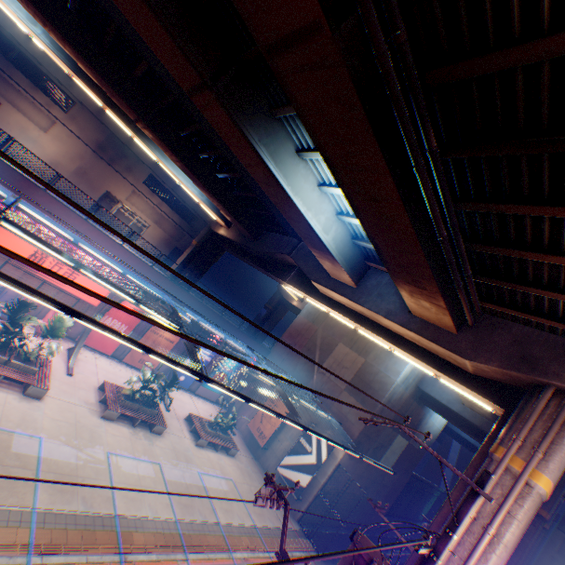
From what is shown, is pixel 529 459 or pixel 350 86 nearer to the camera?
pixel 350 86

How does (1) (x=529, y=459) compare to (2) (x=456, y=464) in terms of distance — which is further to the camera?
(2) (x=456, y=464)

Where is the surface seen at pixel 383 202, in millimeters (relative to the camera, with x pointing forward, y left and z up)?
(7999, -2695, 2155)

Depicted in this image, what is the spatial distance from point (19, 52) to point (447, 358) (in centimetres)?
4397

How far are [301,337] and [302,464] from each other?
1115cm

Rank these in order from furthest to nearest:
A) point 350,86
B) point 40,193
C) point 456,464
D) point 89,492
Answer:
point 456,464, point 40,193, point 89,492, point 350,86

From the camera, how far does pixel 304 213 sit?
1265 cm

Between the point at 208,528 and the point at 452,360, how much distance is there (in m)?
13.8

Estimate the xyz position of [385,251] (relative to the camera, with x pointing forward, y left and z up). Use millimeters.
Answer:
(10302, -3564, 1069)

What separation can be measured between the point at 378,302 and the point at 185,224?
3438cm

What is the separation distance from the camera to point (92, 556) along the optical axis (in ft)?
32.0

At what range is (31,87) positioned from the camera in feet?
96.7

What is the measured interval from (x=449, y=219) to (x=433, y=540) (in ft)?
33.2

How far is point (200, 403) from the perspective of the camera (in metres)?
26.5

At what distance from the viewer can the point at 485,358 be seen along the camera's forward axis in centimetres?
1091

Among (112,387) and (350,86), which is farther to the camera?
(112,387)

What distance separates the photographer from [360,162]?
23.8 ft

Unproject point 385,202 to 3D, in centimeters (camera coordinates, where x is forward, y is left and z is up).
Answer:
(791, -274, 213)

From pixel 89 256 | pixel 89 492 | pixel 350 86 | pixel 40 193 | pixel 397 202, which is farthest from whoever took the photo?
pixel 89 256

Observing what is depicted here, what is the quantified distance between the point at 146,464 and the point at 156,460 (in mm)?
869

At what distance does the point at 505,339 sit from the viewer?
10.9 metres

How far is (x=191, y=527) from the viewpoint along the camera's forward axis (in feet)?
45.0

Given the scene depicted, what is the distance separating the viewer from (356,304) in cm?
1575
